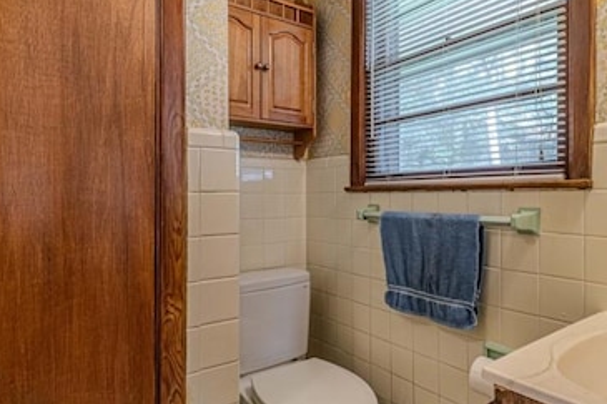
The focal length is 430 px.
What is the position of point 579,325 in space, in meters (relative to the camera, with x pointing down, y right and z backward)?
(0.29, 0.66, -0.97)

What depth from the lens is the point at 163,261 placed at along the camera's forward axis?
1.07 metres

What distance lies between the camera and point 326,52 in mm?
2057

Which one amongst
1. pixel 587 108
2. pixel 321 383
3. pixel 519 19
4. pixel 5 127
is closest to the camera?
pixel 5 127

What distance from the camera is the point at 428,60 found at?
1619 mm

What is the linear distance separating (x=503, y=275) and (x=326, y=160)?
990 mm

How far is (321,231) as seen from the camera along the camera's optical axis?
205cm

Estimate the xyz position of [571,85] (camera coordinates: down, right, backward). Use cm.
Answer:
(-32, 75, -113)

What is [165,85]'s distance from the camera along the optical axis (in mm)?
1060

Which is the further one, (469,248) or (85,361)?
(469,248)

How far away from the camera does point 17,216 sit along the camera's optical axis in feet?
3.03

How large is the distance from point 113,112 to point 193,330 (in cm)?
56

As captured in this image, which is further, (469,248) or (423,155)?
(423,155)

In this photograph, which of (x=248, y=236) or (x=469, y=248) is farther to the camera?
(x=248, y=236)

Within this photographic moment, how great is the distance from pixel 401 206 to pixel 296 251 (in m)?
0.66

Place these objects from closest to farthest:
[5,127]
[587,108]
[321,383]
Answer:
[5,127] → [587,108] → [321,383]

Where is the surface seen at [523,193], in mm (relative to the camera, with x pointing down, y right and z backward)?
(-25, 674, -1249)

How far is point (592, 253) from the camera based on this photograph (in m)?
1.07

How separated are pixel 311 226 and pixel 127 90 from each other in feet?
4.06

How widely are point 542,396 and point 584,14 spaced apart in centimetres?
100

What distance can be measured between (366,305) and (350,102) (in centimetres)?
89

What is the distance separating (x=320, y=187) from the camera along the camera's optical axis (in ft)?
6.78

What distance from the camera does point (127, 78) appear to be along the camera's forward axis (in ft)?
3.34
